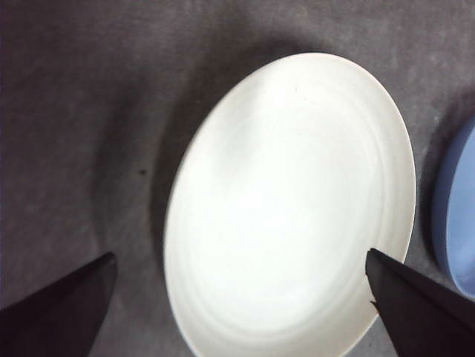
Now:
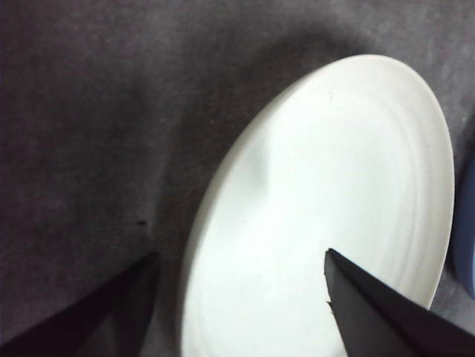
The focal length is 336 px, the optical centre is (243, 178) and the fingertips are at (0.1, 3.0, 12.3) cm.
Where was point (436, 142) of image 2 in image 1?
[395, 131]
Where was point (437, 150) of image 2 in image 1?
[397, 138]
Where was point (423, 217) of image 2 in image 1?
[391, 198]
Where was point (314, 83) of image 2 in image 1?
[276, 75]
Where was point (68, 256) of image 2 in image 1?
[91, 188]
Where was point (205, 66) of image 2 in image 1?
[193, 61]
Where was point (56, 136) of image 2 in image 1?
[85, 103]
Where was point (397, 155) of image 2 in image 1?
[362, 141]
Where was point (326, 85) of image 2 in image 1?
[290, 78]
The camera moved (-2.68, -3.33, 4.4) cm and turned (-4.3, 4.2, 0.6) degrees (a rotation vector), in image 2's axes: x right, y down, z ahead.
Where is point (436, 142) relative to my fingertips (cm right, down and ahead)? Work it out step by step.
Same point in image 1: (395, 131)
Lens distortion: small
Corrected for the turn = (395, 131) rotated by (4.3, -4.2, -0.6) degrees = (367, 105)
Shift in x = 367 - 436 = -69 px
Pixels from centre = 367 - 243 = 124 px
Depth = (focal length · move right - pixels from centre · move ahead) / shift = (336 · (-2.68) - 124 · 4.4) / (-69) = (-900.48 - 545.6) / (-69) = -1446.08 / (-69) = 21.0 cm
Right of the camera = (x - centre x) · depth / focal length = (436 - 243) · 21.0 / 336 = 12.1 cm
Down from the camera = (y - centre y) · depth / focal length = (142 - 178) · 21.0 / 336 = -2.2 cm
Offset = (right, down, depth) - fingertips = (12.1, -2.2, 21.0) - (0.1, 3.0, 12.3) = (12.0, -5.2, 8.7) cm
Between the fingers? no
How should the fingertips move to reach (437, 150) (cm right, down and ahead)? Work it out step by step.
Same point in image 1: (397, 138)
Lens distortion: small
Corrected for the turn = (397, 138) rotated by (4.3, -4.2, -0.6) degrees = (369, 112)
Shift in x = 369 - 437 = -68 px
Pixels from centre = 369 - 243 = 126 px
Depth = (focal length · move right - pixels from centre · move ahead) / shift = (336 · (-2.68) - 126 · 4.4) / (-68) = (-900.48 - 554.4) / (-68) = -1454.88 / (-68) = 21.4 cm
Right of the camera = (x - centre x) · depth / focal length = (437 - 243) · 21.4 / 336 = 12.4 cm
Down from the camera = (y - centre y) · depth / focal length = (150 - 178) · 21.4 / 336 = -1.8 cm
Offset = (right, down, depth) - fingertips = (12.4, -1.8, 21.4) - (0.1, 3.0, 12.3) = (12.3, -4.8, 9.1) cm
Between the fingers? no
